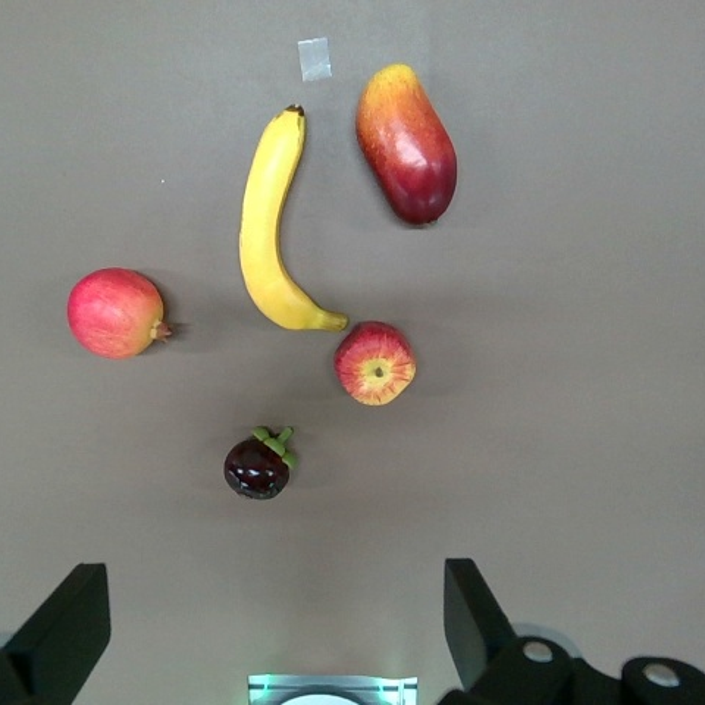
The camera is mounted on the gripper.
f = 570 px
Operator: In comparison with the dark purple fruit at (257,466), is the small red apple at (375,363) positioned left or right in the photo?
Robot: Right.
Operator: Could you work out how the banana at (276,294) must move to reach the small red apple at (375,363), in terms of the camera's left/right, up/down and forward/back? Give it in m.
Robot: 0.083 meters to the right, 0.059 meters down, 0.014 meters back.
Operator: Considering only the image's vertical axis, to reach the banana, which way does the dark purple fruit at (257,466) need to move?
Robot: Up.
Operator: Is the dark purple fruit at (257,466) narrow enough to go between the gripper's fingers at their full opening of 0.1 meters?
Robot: Yes.
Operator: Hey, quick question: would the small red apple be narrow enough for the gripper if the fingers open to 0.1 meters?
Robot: Yes.
